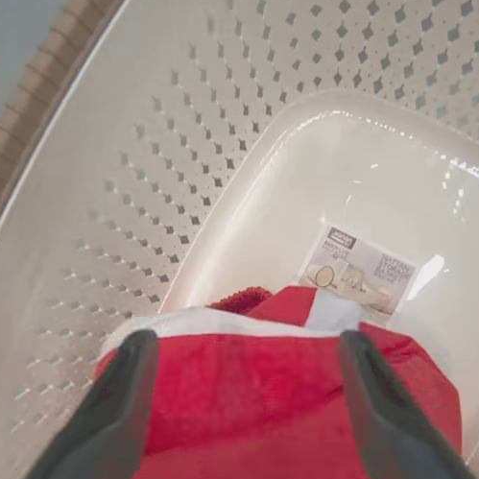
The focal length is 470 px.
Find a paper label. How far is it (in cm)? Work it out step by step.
Pixel: (359, 271)
Edge pixels: (311, 253), (401, 294)
Apparent size = sqrt((401 - 311)^2 + (294 - 253)^2) = 99 px
Real size: about 5.7 cm
Depth = focal length * real size / apparent size = 470 * 5.7 / 99 = 27.1 cm
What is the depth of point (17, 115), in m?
0.145
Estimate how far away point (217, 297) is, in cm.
27.6
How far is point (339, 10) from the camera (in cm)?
20.6
